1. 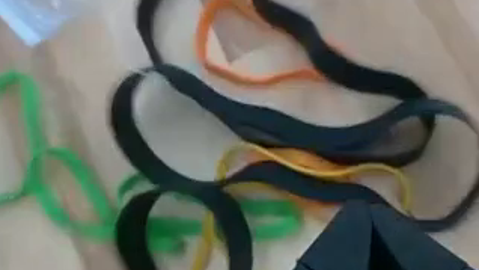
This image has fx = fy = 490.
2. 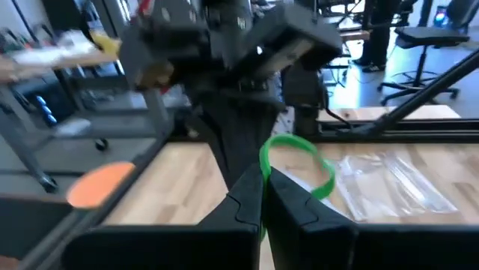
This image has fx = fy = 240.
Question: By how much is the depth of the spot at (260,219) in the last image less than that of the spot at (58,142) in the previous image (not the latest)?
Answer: 17.2 cm.

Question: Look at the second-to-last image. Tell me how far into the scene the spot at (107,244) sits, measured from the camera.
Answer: 21.5 cm.

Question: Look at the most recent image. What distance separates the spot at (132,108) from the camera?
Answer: 218.7 cm.

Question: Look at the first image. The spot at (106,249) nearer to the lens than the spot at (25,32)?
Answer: Yes.

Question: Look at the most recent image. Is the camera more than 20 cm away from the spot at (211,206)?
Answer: Yes.

